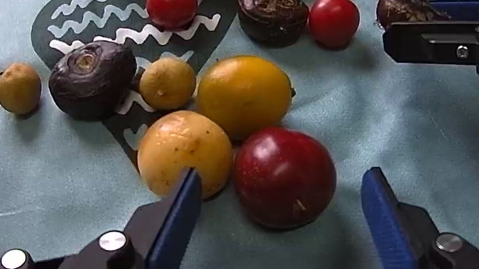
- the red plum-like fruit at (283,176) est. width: 0.037 metres
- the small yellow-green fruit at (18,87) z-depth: 0.146 metres
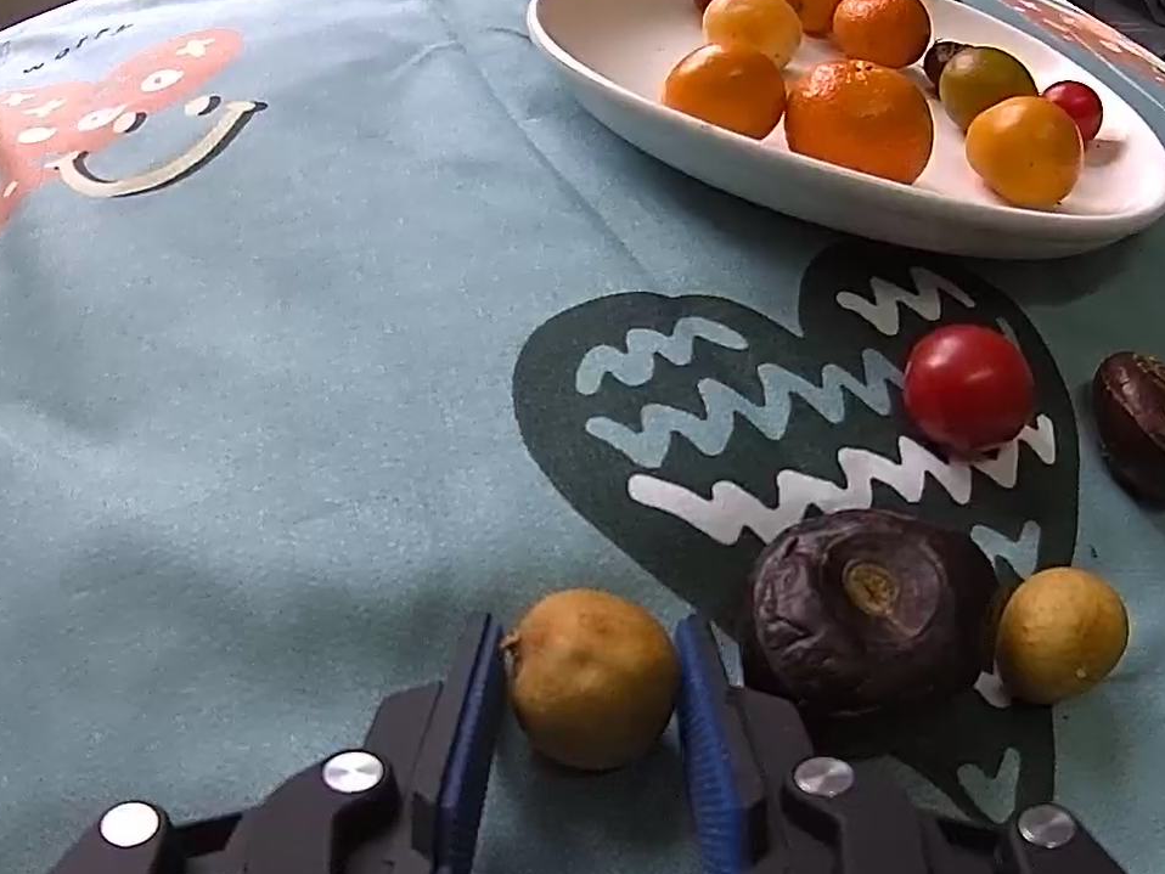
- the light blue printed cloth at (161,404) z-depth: 0.149 metres
